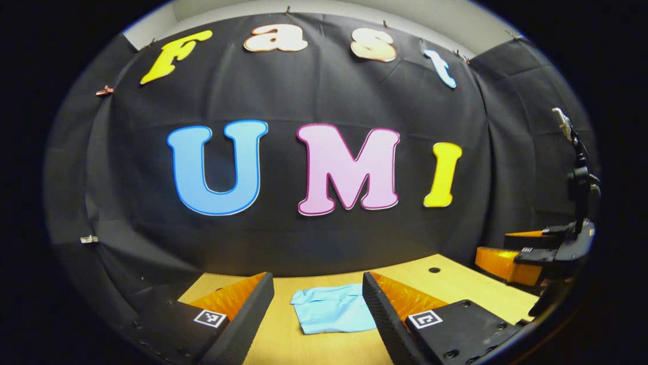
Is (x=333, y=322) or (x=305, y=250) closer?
(x=333, y=322)

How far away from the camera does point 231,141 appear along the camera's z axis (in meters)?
0.509

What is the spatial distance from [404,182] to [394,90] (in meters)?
0.399

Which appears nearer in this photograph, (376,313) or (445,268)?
(376,313)

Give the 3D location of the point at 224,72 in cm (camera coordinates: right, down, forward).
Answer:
(-34.4, -43.8, 48.0)

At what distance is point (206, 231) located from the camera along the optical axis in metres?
0.521

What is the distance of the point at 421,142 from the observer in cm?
62.9

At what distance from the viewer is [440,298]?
1.329 feet

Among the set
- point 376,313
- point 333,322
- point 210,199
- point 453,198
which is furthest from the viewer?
point 453,198

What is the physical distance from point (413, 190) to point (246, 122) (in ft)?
2.053

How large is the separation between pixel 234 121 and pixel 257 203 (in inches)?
11.68

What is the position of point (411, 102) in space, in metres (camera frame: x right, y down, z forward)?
(0.334, -0.355, 0.616)

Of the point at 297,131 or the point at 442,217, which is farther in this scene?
the point at 442,217

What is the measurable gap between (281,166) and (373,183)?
11.70 inches

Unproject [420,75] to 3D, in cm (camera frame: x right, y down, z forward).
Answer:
(41.8, -53.4, 61.5)

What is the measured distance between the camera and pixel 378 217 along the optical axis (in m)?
0.631

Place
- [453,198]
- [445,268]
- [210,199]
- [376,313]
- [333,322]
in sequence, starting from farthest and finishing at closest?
[453,198]
[445,268]
[210,199]
[333,322]
[376,313]

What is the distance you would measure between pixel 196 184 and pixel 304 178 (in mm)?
343

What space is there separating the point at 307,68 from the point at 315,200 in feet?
1.703

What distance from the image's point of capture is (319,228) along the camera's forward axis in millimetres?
596

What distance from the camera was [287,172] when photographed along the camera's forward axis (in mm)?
551

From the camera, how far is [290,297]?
1.693 ft

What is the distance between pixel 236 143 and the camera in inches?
20.13
